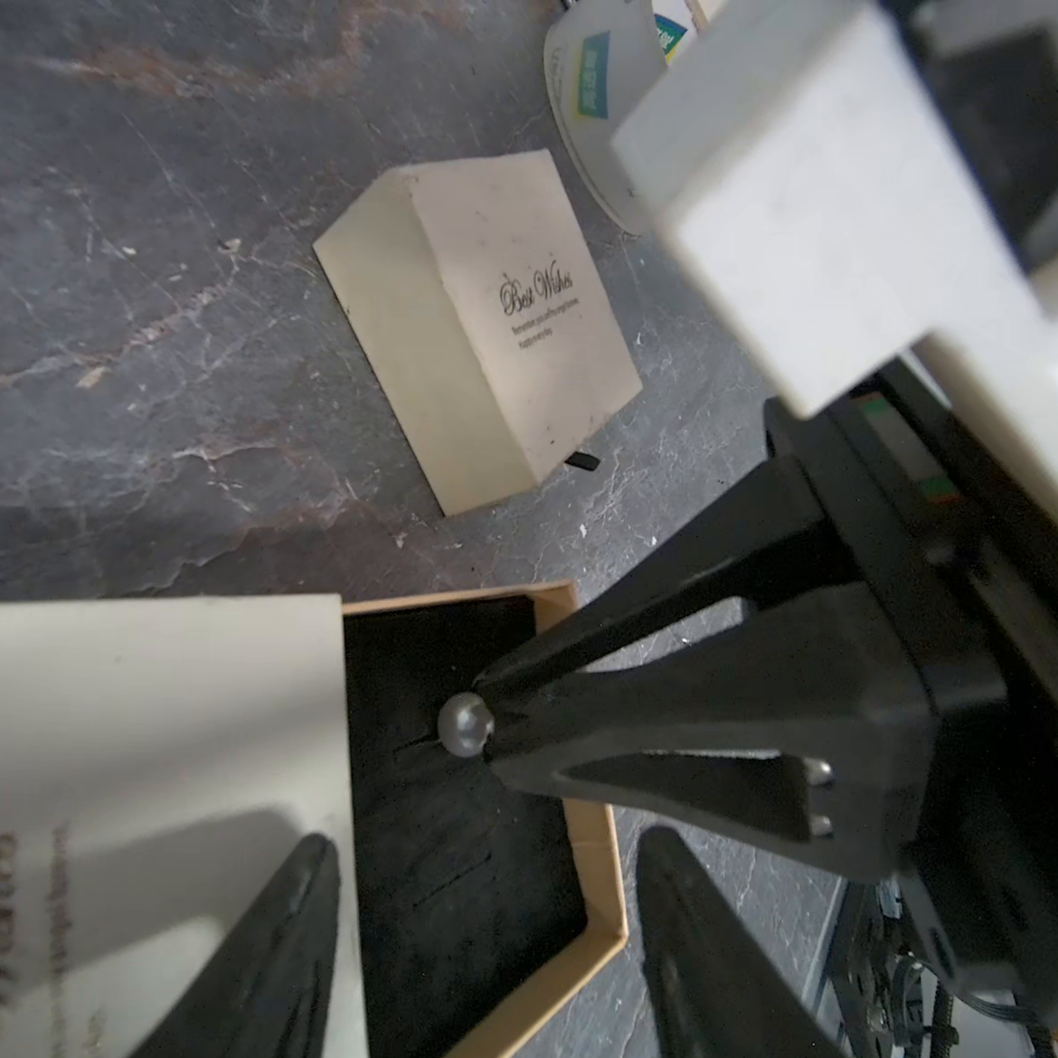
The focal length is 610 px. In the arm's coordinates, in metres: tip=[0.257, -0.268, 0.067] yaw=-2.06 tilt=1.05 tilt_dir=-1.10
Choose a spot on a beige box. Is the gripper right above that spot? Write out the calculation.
Beige box: at (453, 258)
Spot straight below the gripper: (357, 846)
Error right in the picture: about 0.007 m
Error up in the picture: about 0.124 m
Picture right, in the arm's axes = (cos(yaw), sin(yaw)) = (cos(-2.06), sin(-2.06)) = (-0.470, -0.883)
Picture up, in the arm's axes = (-sin(yaw), cos(yaw)) = (0.883, -0.470)
Move = error right * picture right + error up * picture up = 0.007 * (-0.470, -0.883) + 0.124 * (0.883, -0.470) = (0.106, -0.064) m
New position = tip + move = (0.257, -0.268) + (0.106, -0.064) = (0.363, -0.332) m
Length of the move = sqrt(0.106^2 + (-0.064)^2) = 0.124 m
Lined up (within 0.02 m)? 0.124 >= 0.02, so no
